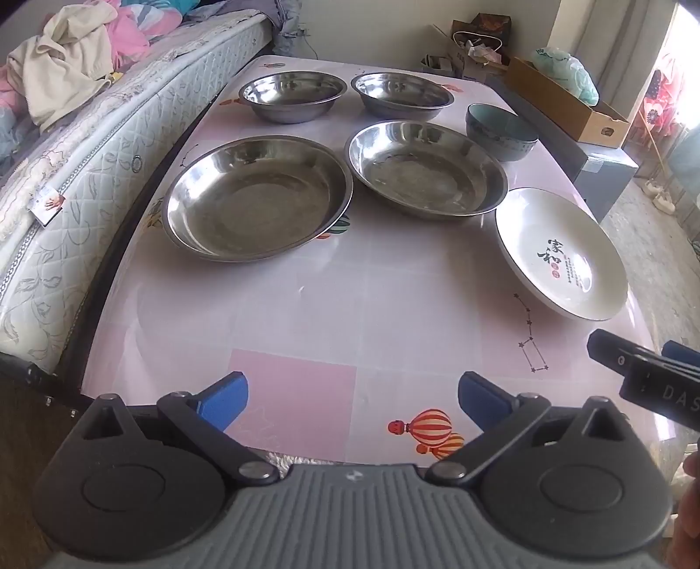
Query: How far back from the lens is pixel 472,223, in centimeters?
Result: 34.2 centimeters
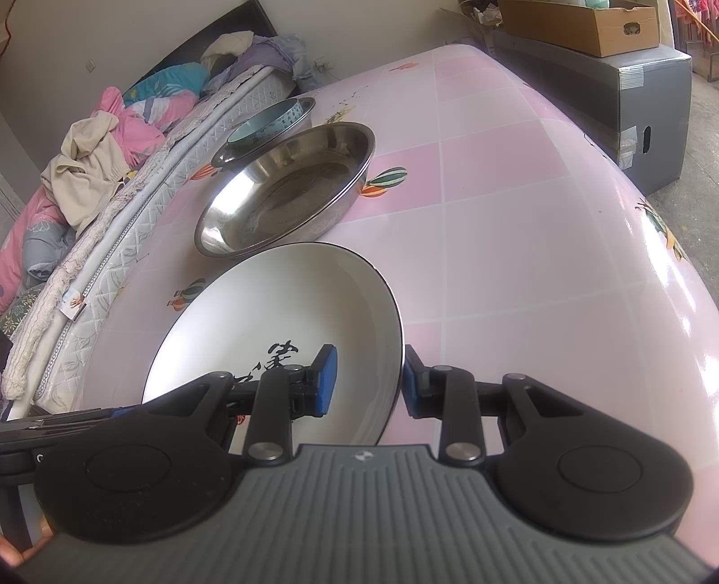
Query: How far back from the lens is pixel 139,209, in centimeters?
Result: 72.5 centimeters
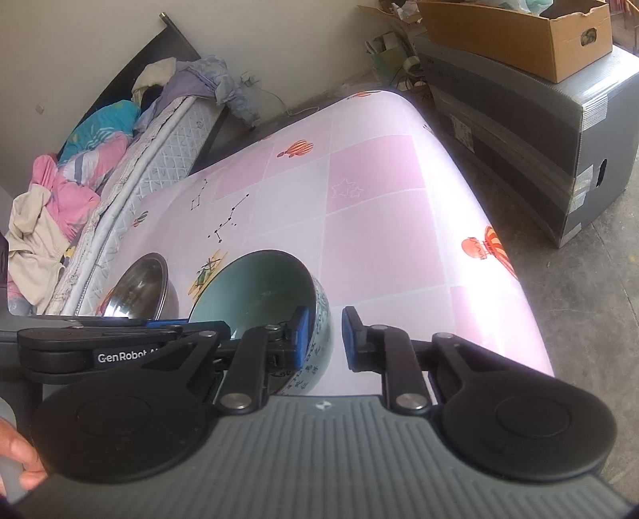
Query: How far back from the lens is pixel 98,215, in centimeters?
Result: 73.3 centimeters
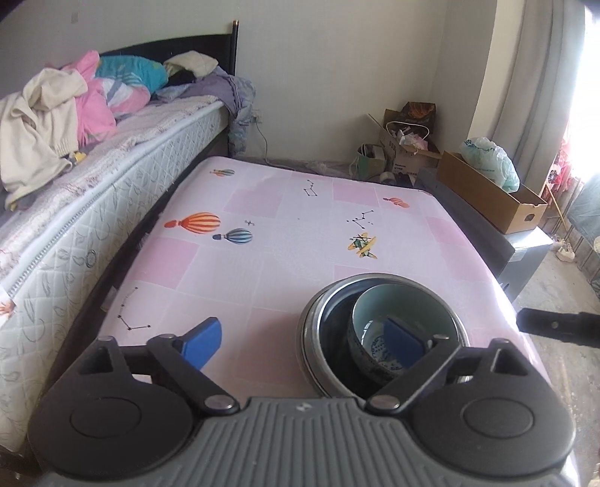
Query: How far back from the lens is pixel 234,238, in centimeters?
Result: 43.5 centimeters
